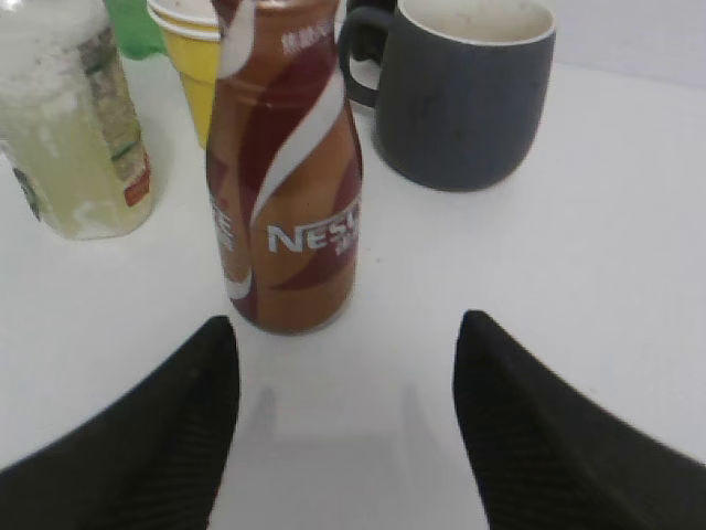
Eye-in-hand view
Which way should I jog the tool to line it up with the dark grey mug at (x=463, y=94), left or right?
right

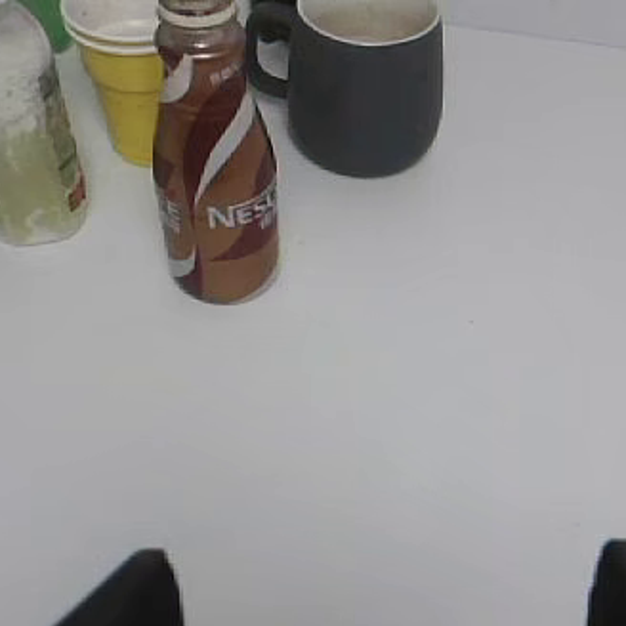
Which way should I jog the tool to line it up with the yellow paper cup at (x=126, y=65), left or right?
left

